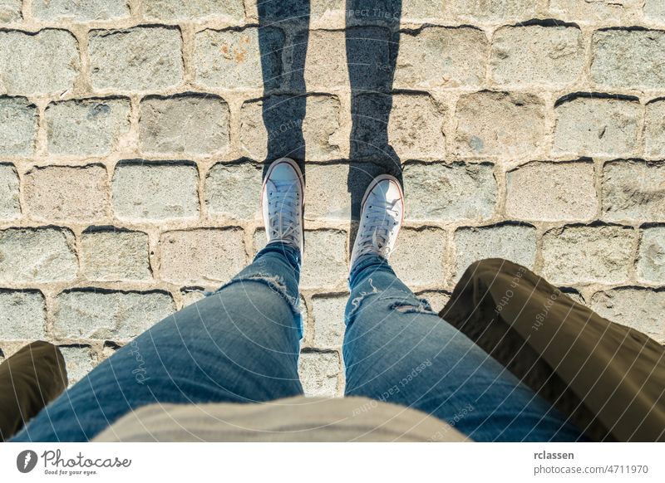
**Jaw opening for the white sneaker located at x=379, y=218?
Options: 4 inches | 16 inches | 8 inches | 34 inches**
4 inches

**The white sneaker located at x=379, y=218 — depth?
Options: 25 inches | 45 inches**
45 inches

**how long is the thing, the stone paving block located at x=108, y=313
Options: 3 inches | 22 inches | 6 inches | 12 inches**
12 inches

**The stone paving block located at x=108, y=313 to the white sneaker located at x=379, y=218, how far?
Options: 15 inches | 27 inches**
27 inches

